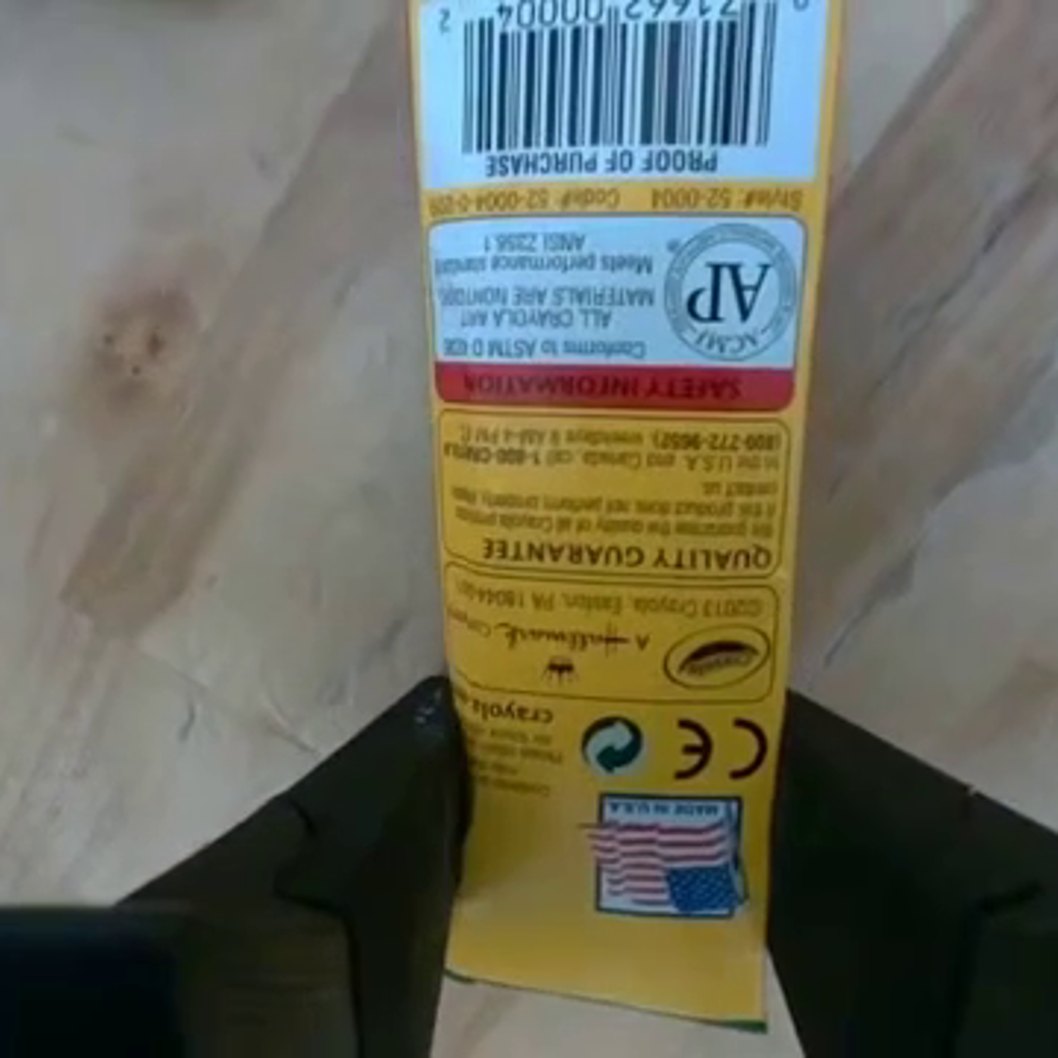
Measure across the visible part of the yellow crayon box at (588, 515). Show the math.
Physical size ≈ 3.1 cm
Opposite edges: (439, 515), (794, 515)
Apparent size = 794 − 439 = 355 px
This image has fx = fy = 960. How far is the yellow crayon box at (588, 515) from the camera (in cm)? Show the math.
Depth = focal length × physical size / apparent size = 960 × 3.1 / 355 = 8.4 cm
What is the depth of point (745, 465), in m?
0.079
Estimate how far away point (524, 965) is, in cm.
9.5
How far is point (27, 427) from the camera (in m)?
0.107
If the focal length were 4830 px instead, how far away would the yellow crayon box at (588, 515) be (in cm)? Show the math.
Depth = focal length × physical size / apparent size = 4830 × 3.1 / 355 = 42.2 cm
